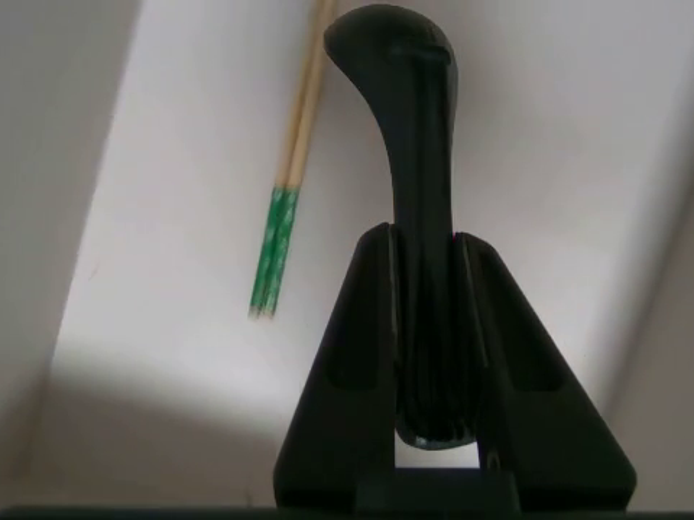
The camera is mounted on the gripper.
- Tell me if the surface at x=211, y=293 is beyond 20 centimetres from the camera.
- yes
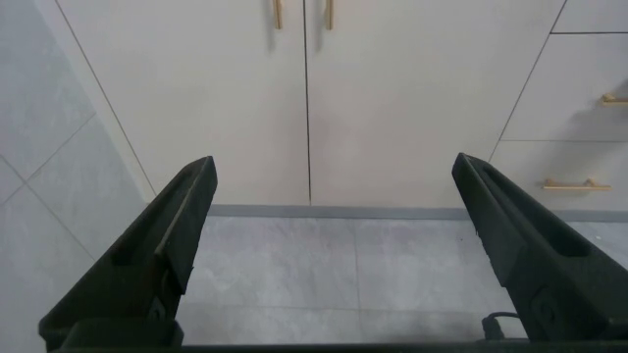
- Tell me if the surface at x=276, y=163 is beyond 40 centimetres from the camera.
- yes
